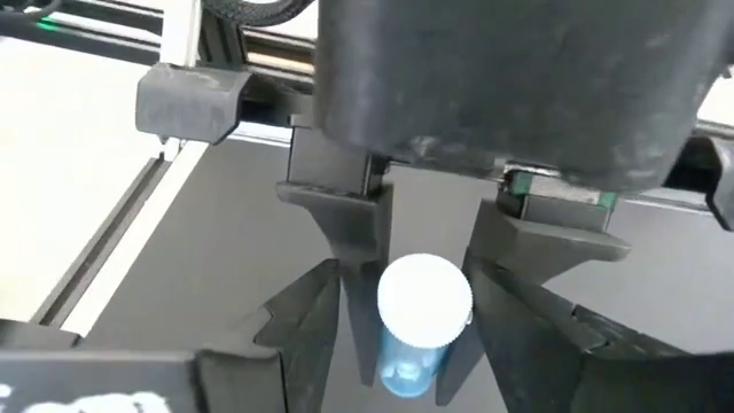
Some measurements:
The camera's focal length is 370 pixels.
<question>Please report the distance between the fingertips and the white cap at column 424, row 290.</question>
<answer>0.9 centimetres</answer>
